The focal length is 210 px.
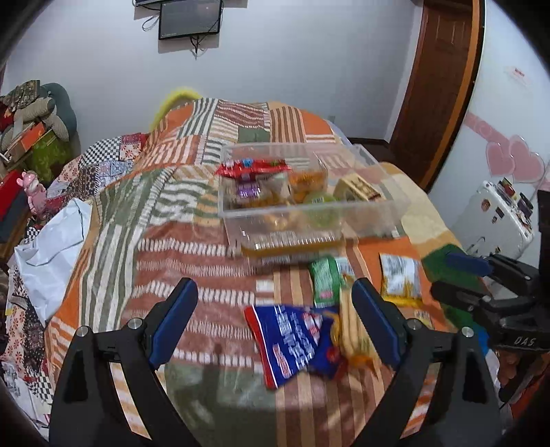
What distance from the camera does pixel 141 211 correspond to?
28.2cm

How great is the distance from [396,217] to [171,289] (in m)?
0.322

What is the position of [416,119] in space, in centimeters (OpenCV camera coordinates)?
(144.8, -105.5, 162.1)

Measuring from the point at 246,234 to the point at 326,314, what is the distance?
122 mm

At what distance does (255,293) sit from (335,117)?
77.42 inches

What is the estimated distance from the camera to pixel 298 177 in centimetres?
30.3

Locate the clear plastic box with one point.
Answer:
(374, 213)

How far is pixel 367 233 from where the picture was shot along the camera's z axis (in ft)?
0.982

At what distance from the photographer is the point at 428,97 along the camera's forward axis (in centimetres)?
138.0

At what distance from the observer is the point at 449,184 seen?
3.322ft

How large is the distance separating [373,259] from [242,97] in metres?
1.530

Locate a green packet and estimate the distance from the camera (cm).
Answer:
[325, 279], 22.6 cm

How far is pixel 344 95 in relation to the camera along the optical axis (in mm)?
1608

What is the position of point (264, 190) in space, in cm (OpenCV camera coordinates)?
(-1.4, -4.1, 26.9)

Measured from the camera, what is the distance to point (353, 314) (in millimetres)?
157

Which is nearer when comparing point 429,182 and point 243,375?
point 243,375

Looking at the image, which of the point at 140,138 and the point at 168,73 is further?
the point at 168,73

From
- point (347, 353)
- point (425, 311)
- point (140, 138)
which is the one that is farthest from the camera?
point (140, 138)

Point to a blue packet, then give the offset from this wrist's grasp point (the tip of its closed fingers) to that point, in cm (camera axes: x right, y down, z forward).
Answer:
[292,340], offset (1.4, 6.3, 2.6)

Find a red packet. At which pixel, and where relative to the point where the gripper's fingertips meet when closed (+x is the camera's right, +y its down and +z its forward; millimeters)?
(252, 169), offset (-27, -100, 119)

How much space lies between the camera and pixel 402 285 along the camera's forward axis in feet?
0.718

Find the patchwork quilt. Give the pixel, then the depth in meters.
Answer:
(193, 192), 0.329 meters
